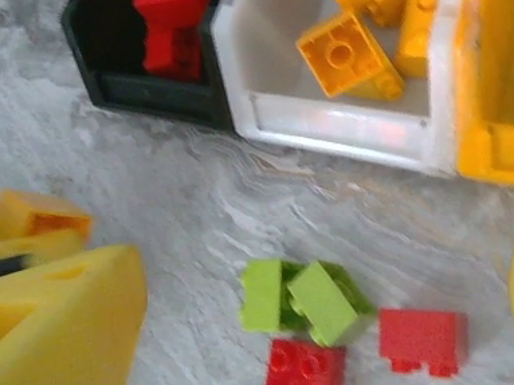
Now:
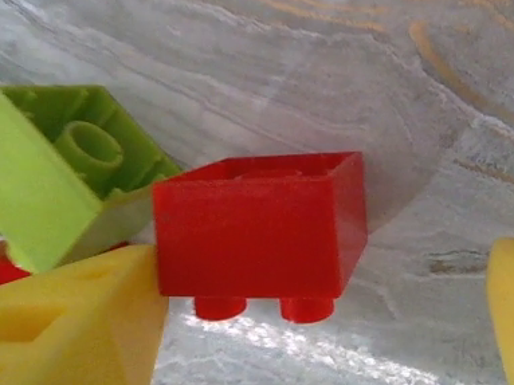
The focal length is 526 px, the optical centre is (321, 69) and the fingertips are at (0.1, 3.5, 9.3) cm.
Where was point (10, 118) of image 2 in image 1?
[321, 273]
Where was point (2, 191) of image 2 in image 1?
[315, 304]
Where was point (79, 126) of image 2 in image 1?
[338, 282]
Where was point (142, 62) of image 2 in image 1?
[362, 256]
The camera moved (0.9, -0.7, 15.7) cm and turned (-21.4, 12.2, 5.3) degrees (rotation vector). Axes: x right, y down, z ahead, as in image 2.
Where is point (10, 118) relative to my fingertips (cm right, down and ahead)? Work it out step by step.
Match in image 1: (321, 273)
Lens distortion: small
Without the rotation = (321, 273) rotated by (21.4, -12.2, -5.3) degrees = (219, 73)
Shift in x = 219 − 10 = 209 px
Pixels from centre = 219 − 321 = -102 px
Depth = (focal length × move right − pixels from centre × move ahead) ÷ shift = (526 × 0.9 − (-102) × 15.7) ÷ 209 = (473.4 − (-1601.4)) ÷ 209 = 2074.8 ÷ 209 = 9.9 cm
Right of the camera = (x − centre x) × depth ÷ focal length = (10 − 321) × 9.9 ÷ 526 = -5.9 cm
Down from the camera = (y − centre y) × depth ÷ focal length = (118 − 69) × 9.9 ÷ 526 = 0.9 cm
Offset = (right, down, depth) − fingertips = (-5.9, 0.9, 9.9) − (0.1, 3.5, 9.3) = (-6.0, -2.6, 0.6) cm
If I closed now, would that point be between the fingertips? no
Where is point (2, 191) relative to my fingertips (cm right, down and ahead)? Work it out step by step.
Match in image 1: (315, 304)
Lens distortion: small
Without the rotation = (315, 304) rotated by (21.4, -12.2, -5.3) degrees = (217, 100)
Shift in x = 217 − 2 = 215 px
Pixels from centre = 217 − 321 = -104 px
Depth = (focal length × move right − pixels from centre × move ahead) ÷ shift = (526 × 0.9 − (-104) × 15.7) ÷ 215 = (473.4 − (-1632.8)) ÷ 215 = 2106.2 ÷ 215 = 9.8 cm
Right of the camera = (x − centre x) × depth ÷ focal length = (2 − 321) × 9.8 ÷ 526 = -5.9 cm
Down from the camera = (y − centre y) × depth ÷ focal length = (191 − 69) × 9.8 ÷ 526 = 2.3 cm
Offset = (right, down, depth) − fingertips = (-5.9, 2.3, 9.8) − (0.1, 3.5, 9.3) = (-6.0, -1.2, 0.5) cm
If I closed now, would that point be between the fingertips? no
